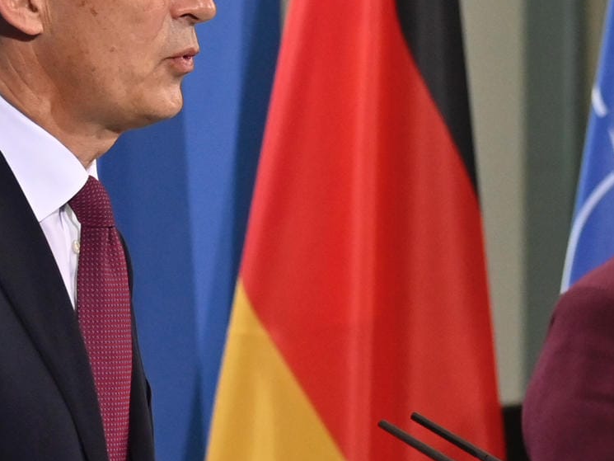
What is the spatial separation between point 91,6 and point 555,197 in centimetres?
448

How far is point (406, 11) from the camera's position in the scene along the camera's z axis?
5.20 m

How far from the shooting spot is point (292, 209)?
4940mm

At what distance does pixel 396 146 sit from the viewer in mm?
5197

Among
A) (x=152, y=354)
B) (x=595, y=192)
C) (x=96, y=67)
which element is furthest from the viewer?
(x=595, y=192)

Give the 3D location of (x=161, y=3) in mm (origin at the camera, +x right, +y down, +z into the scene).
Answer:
(-130, -203, 3078)

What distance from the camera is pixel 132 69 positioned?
306cm

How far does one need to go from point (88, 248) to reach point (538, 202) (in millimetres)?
4369

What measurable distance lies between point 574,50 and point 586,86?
13cm

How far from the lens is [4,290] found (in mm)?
2838

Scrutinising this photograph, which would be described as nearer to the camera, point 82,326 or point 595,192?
point 82,326

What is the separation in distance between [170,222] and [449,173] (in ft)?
1.84

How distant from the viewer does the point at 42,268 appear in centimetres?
294

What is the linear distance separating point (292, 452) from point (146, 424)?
68.8 inches

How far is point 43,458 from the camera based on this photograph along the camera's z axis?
2.77 m

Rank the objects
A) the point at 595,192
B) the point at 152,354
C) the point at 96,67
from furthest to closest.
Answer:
the point at 595,192, the point at 152,354, the point at 96,67

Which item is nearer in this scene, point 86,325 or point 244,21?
point 86,325

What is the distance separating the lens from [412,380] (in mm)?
5108

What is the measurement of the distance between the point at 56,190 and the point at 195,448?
1980 millimetres

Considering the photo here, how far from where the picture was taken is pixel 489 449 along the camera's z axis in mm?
5242

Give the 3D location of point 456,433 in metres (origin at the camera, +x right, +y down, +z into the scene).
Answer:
(0.23, 0.31, 5.22)

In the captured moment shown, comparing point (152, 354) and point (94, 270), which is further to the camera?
point (152, 354)

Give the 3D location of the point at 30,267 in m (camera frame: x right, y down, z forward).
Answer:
(-0.23, 0.03, 2.91)
